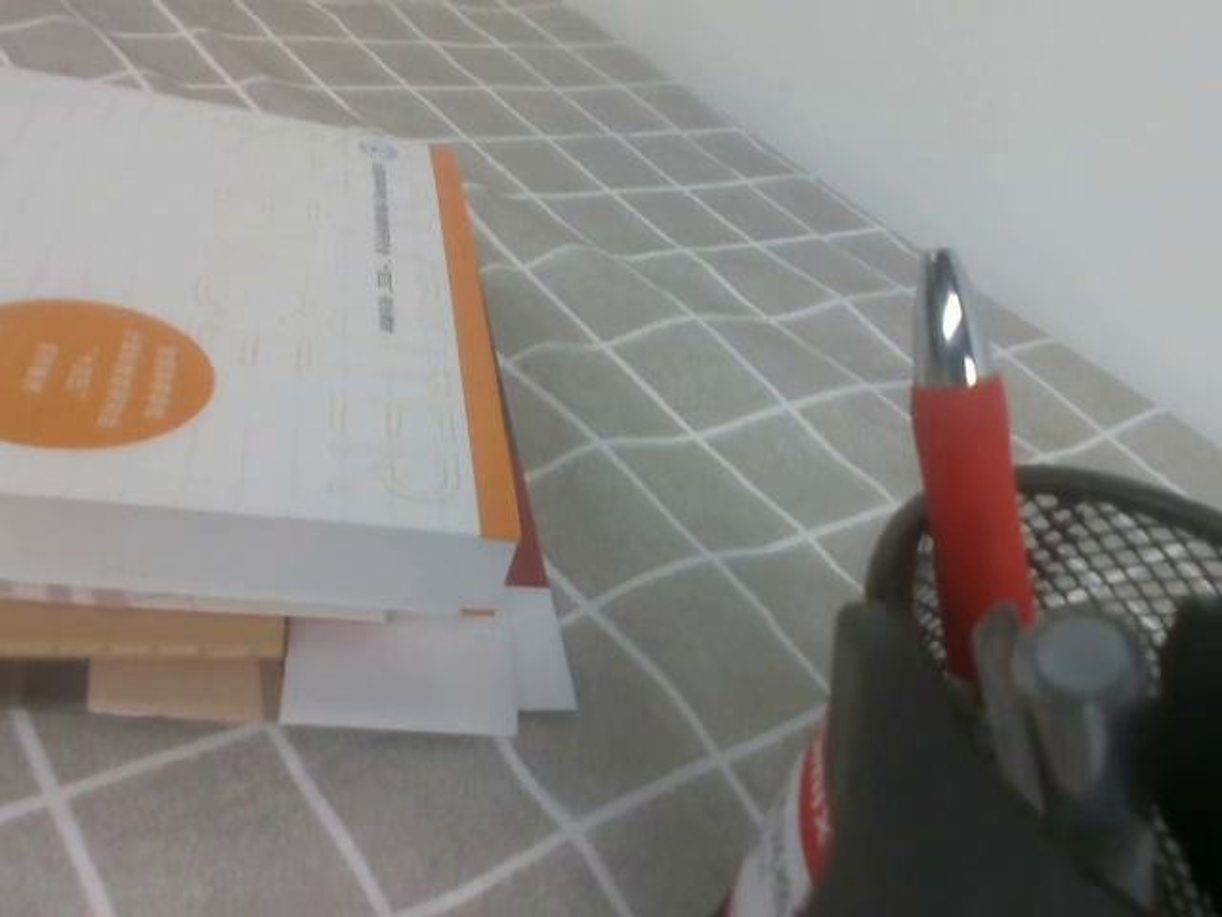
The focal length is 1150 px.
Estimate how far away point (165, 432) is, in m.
0.21
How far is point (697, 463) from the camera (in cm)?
32.4
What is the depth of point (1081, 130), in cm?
42.8
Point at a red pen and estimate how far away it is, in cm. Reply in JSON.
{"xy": [961, 419], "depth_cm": 13.9}
